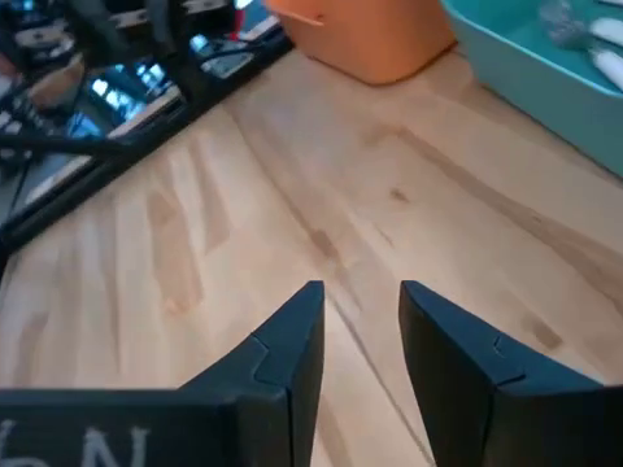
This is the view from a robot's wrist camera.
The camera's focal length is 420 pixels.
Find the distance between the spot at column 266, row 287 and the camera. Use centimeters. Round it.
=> 33cm
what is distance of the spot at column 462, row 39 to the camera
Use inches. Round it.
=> 12in
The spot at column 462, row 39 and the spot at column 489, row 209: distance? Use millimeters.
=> 139mm
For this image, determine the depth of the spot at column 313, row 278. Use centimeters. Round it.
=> 31cm
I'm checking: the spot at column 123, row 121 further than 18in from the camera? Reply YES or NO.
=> YES
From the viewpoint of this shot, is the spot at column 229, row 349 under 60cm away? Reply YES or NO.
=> YES
